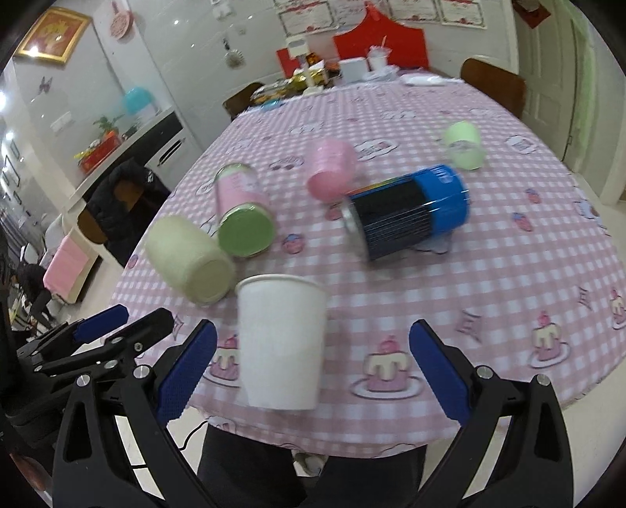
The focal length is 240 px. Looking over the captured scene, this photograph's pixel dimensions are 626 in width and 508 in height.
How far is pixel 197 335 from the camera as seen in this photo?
9.4 centimetres

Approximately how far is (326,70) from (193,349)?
3.460 ft

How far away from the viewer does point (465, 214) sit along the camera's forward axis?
18.7 cm

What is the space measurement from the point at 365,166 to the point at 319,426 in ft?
1.08

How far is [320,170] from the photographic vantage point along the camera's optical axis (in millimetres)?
263

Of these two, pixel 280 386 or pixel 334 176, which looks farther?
pixel 334 176

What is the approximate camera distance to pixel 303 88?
0.77 meters

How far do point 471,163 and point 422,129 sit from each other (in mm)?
155

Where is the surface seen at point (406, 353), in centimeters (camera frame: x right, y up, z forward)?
(7.3, -7.7, 16.7)

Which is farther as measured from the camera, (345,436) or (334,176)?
(334,176)

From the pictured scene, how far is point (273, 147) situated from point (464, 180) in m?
0.37

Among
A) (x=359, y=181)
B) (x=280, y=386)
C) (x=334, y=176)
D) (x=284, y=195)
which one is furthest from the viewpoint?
(x=284, y=195)

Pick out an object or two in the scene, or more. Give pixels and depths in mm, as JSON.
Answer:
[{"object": "green lid", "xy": [241, 216], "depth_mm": 237}, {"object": "white paper cup", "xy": [280, 343], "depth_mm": 144}, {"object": "pale green cup", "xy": [189, 259], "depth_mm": 207}, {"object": "small light green cup", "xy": [463, 144], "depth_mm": 246}, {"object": "bench", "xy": [508, 274], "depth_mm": 173}, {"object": "pink cup", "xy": [331, 170], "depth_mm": 258}]

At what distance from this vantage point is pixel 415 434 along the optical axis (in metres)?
0.12

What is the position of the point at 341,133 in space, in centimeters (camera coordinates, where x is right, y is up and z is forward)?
(5.8, 23.9, 43.0)

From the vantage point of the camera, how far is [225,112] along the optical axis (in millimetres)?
1249

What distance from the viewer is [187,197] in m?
0.45

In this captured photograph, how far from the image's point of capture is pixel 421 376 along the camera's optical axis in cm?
15.2
